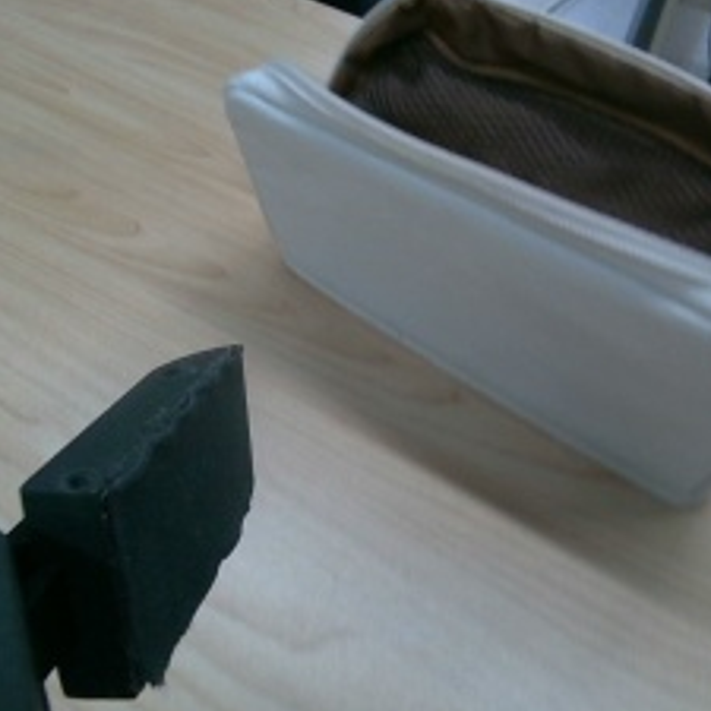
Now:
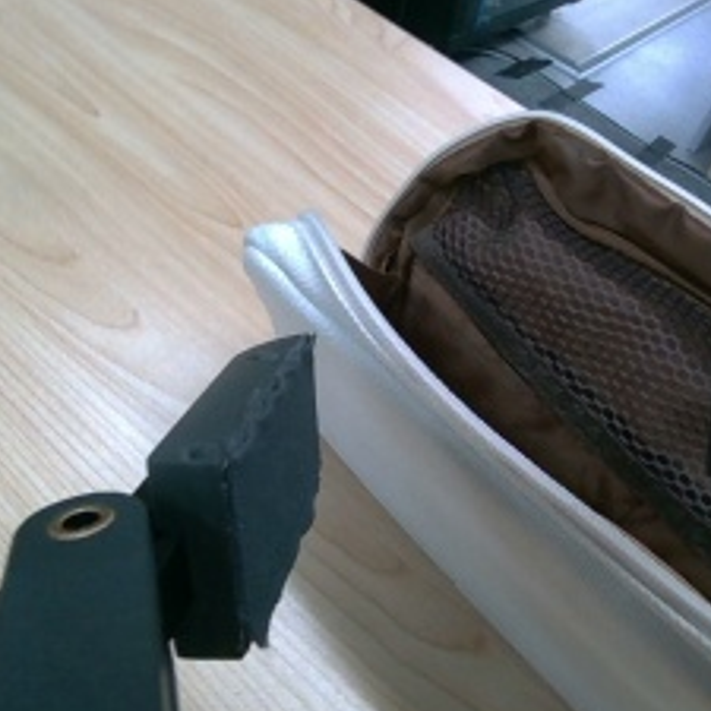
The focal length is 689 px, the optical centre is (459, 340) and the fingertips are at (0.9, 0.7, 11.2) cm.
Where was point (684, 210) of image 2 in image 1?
[537, 24]
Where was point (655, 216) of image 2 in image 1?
[518, 36]
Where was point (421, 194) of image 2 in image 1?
[349, 73]
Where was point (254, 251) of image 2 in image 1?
[234, 91]
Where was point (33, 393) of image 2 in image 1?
[68, 284]
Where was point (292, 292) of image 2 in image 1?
[270, 111]
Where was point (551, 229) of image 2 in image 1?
[451, 72]
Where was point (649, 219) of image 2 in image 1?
[515, 40]
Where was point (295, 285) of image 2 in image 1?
[272, 106]
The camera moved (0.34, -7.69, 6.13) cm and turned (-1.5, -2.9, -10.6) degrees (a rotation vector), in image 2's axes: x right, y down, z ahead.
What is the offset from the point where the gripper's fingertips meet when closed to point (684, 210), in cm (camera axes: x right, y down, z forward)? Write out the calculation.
Match in image 1: (537, 24)
Lens distortion: small
Corrected for the turn = (537, 24) rotated by (1.5, 2.9, 10.6) degrees = (633, 22)
Disparity in y = 22 - 210 = -188 px
Pixels from centre = 22 - 340 = -318 px
Depth = (focal length * move down - pixels from centre * move ahead) / disparity = (689 * (-7.69) - (-318) * 6.13) / (-188) = (-5298.41 - (-1949.34)) / (-188) = -3349.07 / (-188) = 17.8 cm
Right of the camera = (x - centre x) * depth / focal length = (684 - 459) * 17.8 / 689 = 5.8 cm
Down from the camera = (y - centre y) * depth / focal length = (210 - 340) * 17.8 / 689 = -3.4 cm
Offset = (right, down, depth) - fingertips = (5.8, -3.4, 17.8) - (0.9, 0.7, 11.2) = (4.9, -4.1, 6.6) cm
Between the fingers? no
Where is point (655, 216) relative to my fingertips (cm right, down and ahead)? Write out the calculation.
Match in image 1: (518, 36)
Lens distortion: small
Corrected for the turn = (518, 36) rotated by (1.5, 2.9, 10.6) degrees = (612, 32)
Disparity in y = 32 - 216 = -184 px
Pixels from centre = 32 - 340 = -308 px
Depth = (focal length * move down - pixels from centre * move ahead) / disparity = (689 * (-7.69) - (-308) * 6.13) / (-184) = (-5298.41 - (-1888.04)) / (-184) = -3410.37 / (-184) = 18.5 cm
Right of the camera = (x - centre x) * depth / focal length = (655 - 459) * 18.5 / 689 = 5.3 cm
Down from the camera = (y - centre y) * depth / focal length = (216 - 340) * 18.5 / 689 = -3.3 cm
Offset = (right, down, depth) - fingertips = (5.3, -3.3, 18.5) - (0.9, 0.7, 11.2) = (4.4, -4.0, 7.3) cm
Between the fingers? no
